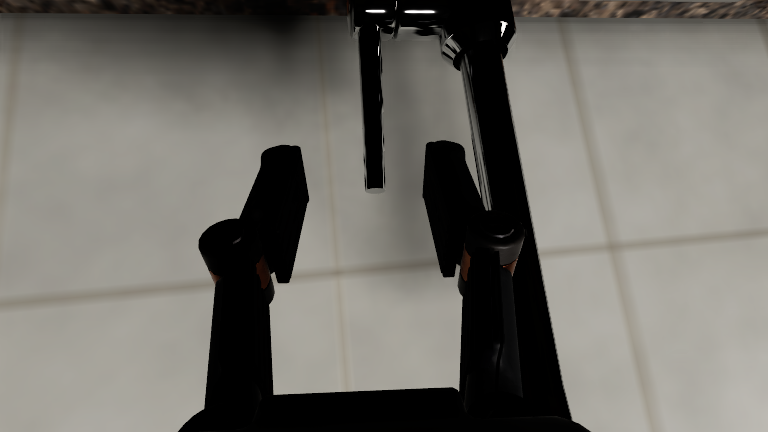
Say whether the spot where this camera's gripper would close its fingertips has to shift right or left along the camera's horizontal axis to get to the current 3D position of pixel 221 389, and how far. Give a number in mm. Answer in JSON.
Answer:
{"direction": "left", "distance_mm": 26}

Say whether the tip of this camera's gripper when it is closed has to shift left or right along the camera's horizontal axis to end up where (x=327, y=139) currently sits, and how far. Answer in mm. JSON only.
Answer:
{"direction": "left", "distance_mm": 33}

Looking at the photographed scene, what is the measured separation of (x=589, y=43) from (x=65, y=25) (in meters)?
0.394

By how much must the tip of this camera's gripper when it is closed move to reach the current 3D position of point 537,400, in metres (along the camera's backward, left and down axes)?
(-0.032, -0.073, 0.088)

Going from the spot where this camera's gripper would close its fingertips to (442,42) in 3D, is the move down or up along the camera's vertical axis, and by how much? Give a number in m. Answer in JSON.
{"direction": "up", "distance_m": 0.087}

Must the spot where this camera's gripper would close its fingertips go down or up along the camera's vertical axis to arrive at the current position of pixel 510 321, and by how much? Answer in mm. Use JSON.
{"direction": "down", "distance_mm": 32}

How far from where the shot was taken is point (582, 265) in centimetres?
27.8

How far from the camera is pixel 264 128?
0.268m

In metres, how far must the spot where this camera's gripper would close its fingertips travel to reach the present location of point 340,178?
0.135

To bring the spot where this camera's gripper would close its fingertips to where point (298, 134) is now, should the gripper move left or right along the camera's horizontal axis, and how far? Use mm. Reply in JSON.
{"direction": "left", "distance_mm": 53}

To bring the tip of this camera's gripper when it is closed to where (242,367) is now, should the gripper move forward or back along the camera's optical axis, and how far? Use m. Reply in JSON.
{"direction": "back", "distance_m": 0.060}

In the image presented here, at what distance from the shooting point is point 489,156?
193 millimetres

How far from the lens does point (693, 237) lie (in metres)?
0.295

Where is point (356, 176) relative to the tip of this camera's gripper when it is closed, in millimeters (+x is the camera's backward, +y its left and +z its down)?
(-134, 12, -19)

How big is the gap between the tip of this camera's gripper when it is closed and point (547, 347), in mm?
110

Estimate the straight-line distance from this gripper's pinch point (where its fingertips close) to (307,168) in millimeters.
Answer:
140

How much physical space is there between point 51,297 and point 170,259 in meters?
0.067

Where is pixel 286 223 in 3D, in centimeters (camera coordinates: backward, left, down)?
(-11.7, 2.9, 0.2)

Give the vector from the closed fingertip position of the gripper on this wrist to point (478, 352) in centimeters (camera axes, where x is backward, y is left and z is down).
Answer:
(5.9, -2.5, 3.5)

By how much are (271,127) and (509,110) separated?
0.159m
